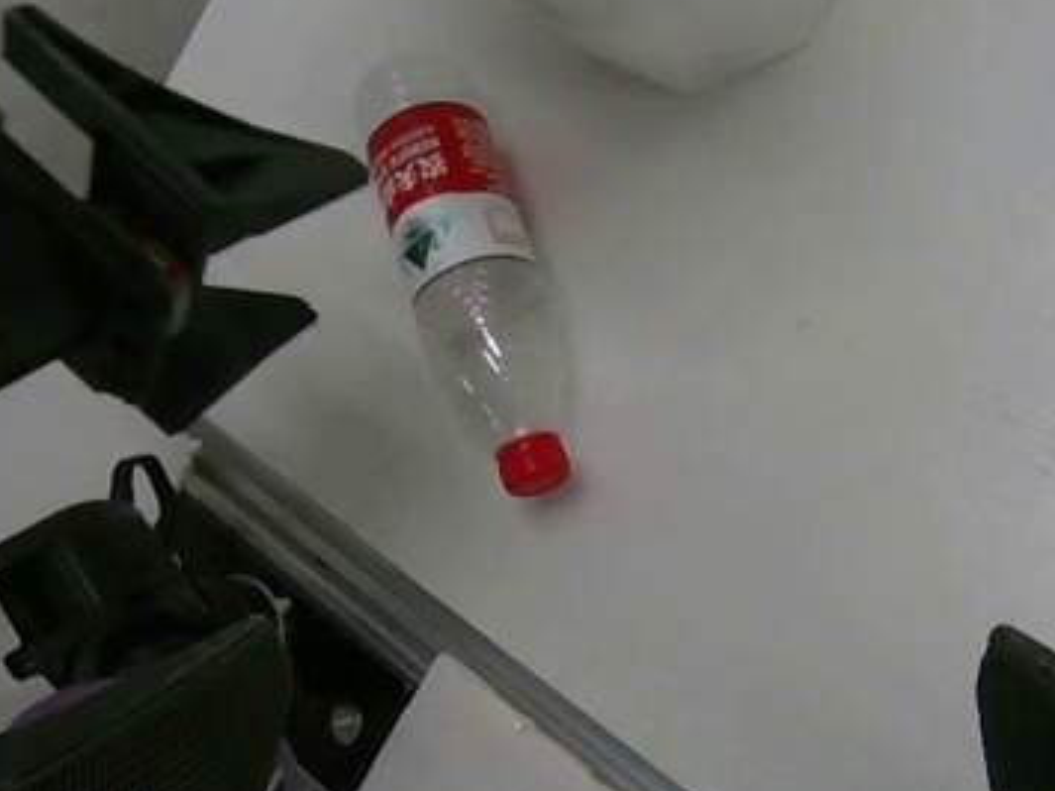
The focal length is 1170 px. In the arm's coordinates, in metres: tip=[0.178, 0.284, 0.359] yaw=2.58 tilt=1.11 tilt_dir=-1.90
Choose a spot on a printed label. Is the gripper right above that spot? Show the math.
Printed label: pixel (435, 165)
Where the gripper would land: (1021, 702)
Offset right in the image: about -0.246 m
Offset up in the image: about 0.245 m
Image right, in the arm's axes = (cos(yaw), sin(yaw)) = (cos(2.58), sin(2.58)) = (-0.846, 0.533)
Image up, in the arm's axes = (-sin(yaw), cos(yaw)) = (-0.533, -0.846)
Move = offset right * image right + offset up * image up = -0.246 * (-0.846, 0.533) + 0.245 * (-0.533, -0.846) = (0.078, -0.338) m
Target = tip + move = (0.178, 0.284) + (0.078, -0.338) = (0.256, -0.054) m
Distance to move = sqrt(0.078^2 + (-0.338)^2) = 0.347 m
Lined up (within 0.02 m)? 0.347 >= 0.02, so no
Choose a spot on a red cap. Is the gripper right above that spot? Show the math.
Red cap: pixel (536, 468)
Where the gripper would land: (1021, 702)
Offset right in the image: about -0.200 m
Offset up in the image: about 0.101 m
Image right, in the arm's axes = (cos(yaw), sin(yaw)) = (cos(2.58), sin(2.58)) = (-0.846, 0.533)
Image up, in the arm's axes = (-sin(yaw), cos(yaw)) = (-0.533, -0.846)
Move = offset right * image right + offset up * image up = -0.200 * (-0.846, 0.533) + 0.101 * (-0.533, -0.846) = (0.115, -0.192) m
Target = tip + move = (0.178, 0.284) + (0.115, -0.192) = (0.293, 0.092) m
Distance to move = sqrt(0.115^2 + (-0.192)^2) = 0.224 m
Lined up (within 0.02 m)? 0.224 >= 0.02, so no
